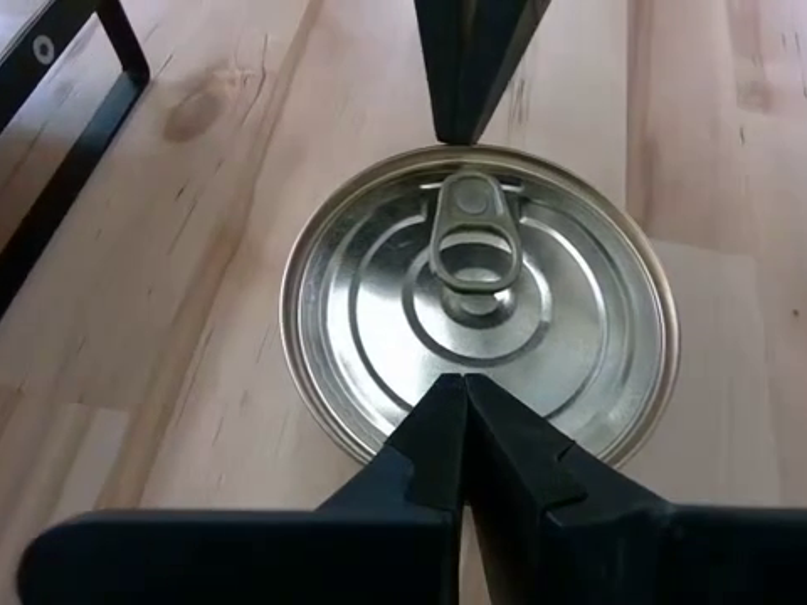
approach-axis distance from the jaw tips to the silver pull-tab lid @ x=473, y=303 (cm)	1.5
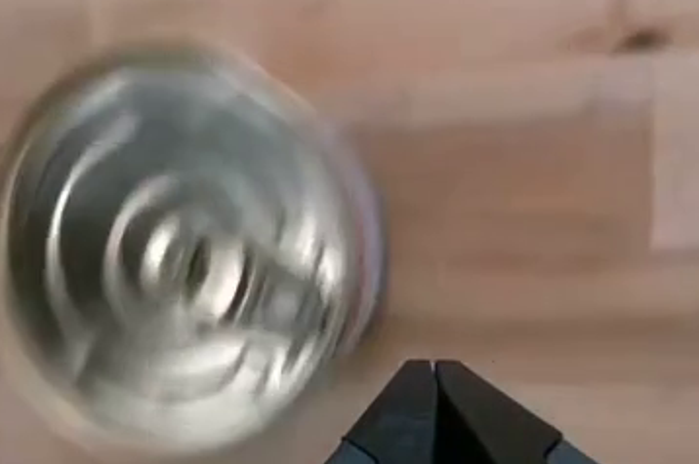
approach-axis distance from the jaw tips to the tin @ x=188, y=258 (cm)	3.0
